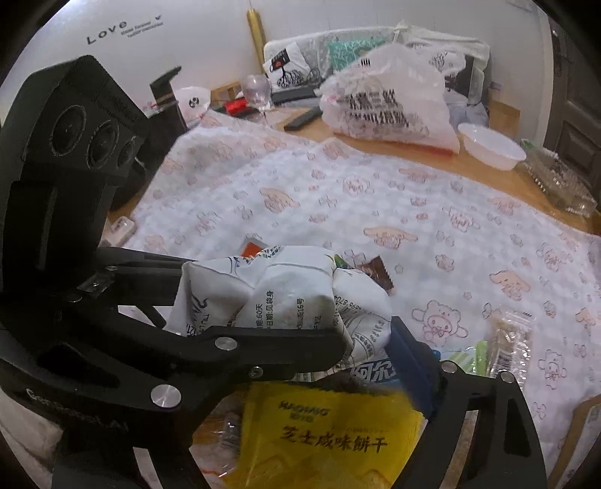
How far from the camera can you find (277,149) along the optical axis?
0.374m

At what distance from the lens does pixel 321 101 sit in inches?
13.53

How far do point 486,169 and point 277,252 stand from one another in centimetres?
37.7

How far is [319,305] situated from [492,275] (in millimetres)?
183

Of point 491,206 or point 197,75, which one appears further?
point 197,75

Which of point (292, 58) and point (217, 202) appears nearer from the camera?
point (217, 202)

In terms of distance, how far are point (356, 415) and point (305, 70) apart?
1.949m

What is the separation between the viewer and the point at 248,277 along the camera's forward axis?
0.089 meters

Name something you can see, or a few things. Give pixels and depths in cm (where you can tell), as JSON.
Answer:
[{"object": "green packet", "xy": [473, 357], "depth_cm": 11.2}, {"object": "remote", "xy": [300, 118], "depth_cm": 46.8}, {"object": "white cartoon-print cloth", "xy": [375, 203], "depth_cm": 24.0}, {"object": "clear-wrapped bar", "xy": [511, 342]}, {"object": "wine glass", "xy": [259, 94]}, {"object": "white bowl", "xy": [492, 147]}]

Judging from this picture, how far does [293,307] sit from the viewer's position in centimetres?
8.5

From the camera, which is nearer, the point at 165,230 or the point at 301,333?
the point at 301,333

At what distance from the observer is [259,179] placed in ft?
1.027

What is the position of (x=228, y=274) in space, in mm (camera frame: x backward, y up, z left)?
(-87, -7, 28)

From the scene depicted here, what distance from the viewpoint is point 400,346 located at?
0.087 m

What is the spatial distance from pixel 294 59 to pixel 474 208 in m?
1.859

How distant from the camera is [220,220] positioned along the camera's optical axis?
258 millimetres

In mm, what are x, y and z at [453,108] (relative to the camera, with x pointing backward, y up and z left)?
(-795, 744, -781)

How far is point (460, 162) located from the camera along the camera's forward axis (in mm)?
279
